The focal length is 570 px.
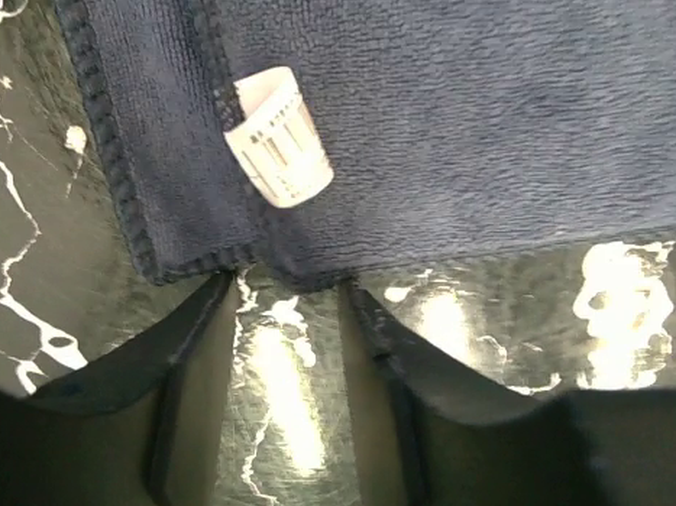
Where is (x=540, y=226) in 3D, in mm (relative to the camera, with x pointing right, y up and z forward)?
(48, 7, 138)

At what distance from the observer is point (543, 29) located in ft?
0.364

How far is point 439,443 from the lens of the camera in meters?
0.055

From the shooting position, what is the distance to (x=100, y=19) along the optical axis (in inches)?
4.12

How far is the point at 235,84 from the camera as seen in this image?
0.110 meters

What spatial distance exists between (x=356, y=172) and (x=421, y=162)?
0.015 meters

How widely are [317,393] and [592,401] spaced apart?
14.7cm

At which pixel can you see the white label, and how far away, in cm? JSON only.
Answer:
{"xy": [280, 139], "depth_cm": 11.6}

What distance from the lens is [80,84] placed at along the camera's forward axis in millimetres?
110

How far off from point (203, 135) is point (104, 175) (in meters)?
0.030

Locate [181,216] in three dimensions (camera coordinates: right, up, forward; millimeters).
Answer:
(-36, 9, 128)

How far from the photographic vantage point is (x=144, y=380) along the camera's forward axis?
7.9 centimetres

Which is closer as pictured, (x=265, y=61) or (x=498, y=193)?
(x=265, y=61)

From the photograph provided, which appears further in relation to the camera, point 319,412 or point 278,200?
point 319,412

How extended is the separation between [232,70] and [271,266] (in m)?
0.048

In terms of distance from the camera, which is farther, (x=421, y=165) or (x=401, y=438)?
(x=421, y=165)

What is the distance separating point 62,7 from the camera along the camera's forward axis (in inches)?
4.05

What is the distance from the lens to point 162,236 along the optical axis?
130 mm
